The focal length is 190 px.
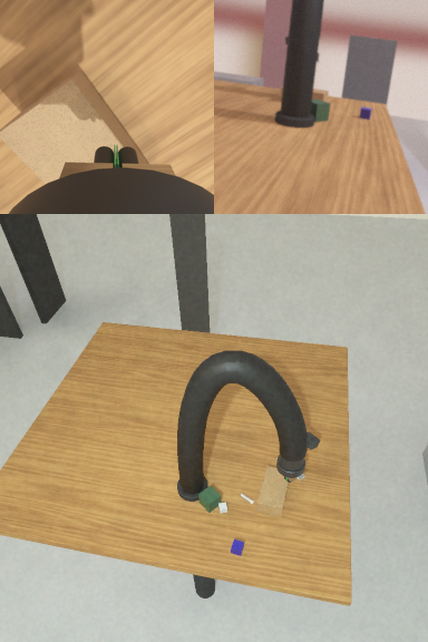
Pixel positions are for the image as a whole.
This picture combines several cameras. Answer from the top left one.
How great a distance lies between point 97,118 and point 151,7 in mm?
99

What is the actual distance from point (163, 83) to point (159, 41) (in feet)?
0.120

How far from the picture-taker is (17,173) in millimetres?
199

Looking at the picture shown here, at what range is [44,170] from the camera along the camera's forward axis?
0.145 m

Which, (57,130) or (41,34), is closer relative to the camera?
(57,130)

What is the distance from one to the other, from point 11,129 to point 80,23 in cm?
9.7

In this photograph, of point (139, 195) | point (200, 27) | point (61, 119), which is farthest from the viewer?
point (200, 27)

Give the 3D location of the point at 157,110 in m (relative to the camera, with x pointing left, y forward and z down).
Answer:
(-0.047, 0.179, 0.003)

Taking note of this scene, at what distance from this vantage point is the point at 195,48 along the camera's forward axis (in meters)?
0.161

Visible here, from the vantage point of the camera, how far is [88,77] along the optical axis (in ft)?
0.550

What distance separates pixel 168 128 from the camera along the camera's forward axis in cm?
18.5

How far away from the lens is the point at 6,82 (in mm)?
168

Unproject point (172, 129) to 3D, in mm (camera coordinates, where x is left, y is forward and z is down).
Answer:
(-64, 185, 22)

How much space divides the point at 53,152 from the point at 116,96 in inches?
2.88

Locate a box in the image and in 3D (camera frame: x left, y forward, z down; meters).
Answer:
(64, 129), at (0.030, 0.134, 0.016)

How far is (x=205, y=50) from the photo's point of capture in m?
0.161

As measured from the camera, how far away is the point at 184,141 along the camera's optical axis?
0.190 metres

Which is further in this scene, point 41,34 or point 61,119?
point 41,34
